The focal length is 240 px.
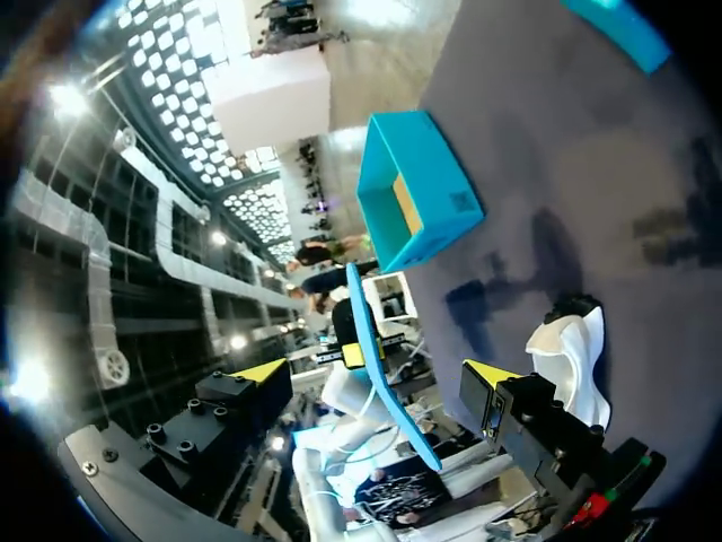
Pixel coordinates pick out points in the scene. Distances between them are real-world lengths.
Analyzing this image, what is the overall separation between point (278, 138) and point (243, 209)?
9.476 feet

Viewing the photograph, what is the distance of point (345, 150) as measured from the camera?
421.5cm

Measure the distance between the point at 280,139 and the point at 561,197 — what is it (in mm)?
6305

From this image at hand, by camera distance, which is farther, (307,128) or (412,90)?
(307,128)

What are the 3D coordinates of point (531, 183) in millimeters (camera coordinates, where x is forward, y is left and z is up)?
(286, -236, 144)

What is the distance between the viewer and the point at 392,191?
2.631 feet

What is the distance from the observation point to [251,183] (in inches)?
246.28

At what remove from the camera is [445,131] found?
1.429 feet

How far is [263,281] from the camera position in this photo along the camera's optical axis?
7.257m

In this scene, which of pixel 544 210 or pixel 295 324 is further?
pixel 295 324

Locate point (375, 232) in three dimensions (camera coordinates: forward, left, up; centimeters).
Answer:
(76.0, 0.6, 14.8)

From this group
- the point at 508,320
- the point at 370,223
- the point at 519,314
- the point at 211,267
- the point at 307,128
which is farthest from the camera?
the point at 211,267

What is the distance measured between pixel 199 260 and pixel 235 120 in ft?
12.610

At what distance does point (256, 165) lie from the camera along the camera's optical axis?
595.3 cm

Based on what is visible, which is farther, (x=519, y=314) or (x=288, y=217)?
(x=288, y=217)

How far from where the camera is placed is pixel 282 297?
747.7cm

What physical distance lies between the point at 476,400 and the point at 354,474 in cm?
227.3

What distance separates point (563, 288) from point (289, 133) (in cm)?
623.4

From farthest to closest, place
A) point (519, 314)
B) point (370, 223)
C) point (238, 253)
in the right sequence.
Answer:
point (238, 253), point (370, 223), point (519, 314)

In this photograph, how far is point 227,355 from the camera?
5471 millimetres

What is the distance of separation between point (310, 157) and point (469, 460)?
7727mm

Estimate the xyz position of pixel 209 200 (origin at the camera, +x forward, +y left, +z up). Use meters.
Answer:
(5.890, 5.319, 2.452)

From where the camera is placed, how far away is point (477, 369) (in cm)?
9.8
